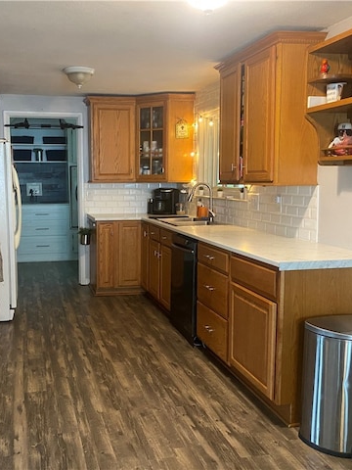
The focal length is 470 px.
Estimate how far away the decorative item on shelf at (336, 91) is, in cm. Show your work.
Edge pixels: (335, 82), (335, 101)
True span ≈ 11.1 cm
Span in the image = 101 - 82 = 19 px
Depth = focal length × true span / span in the image = 470 × 11.1 / 19 = 274.6 cm
